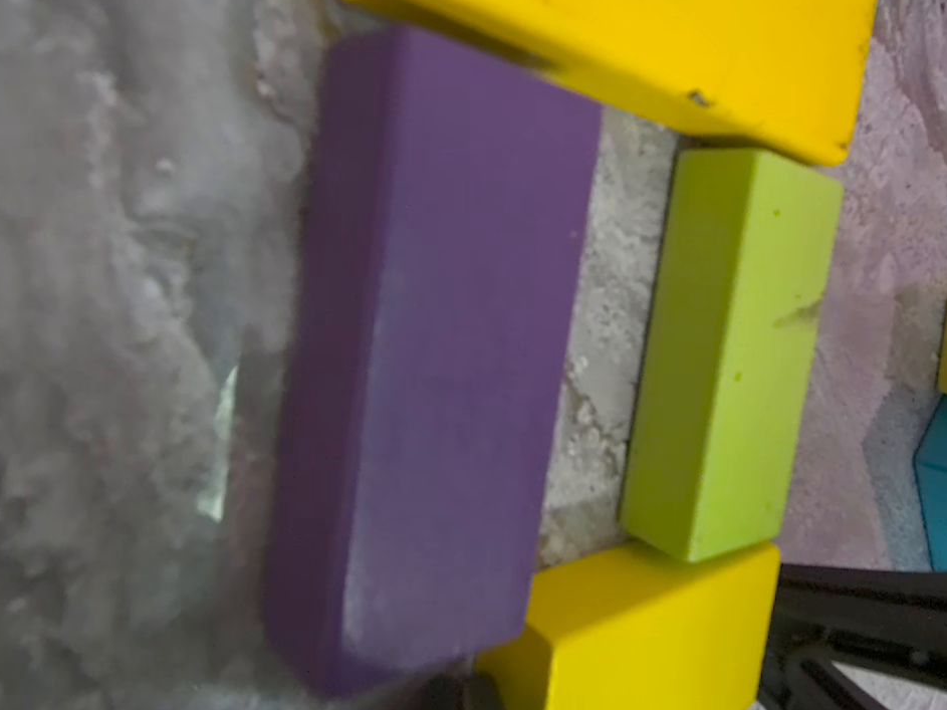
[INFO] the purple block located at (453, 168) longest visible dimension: 2 in
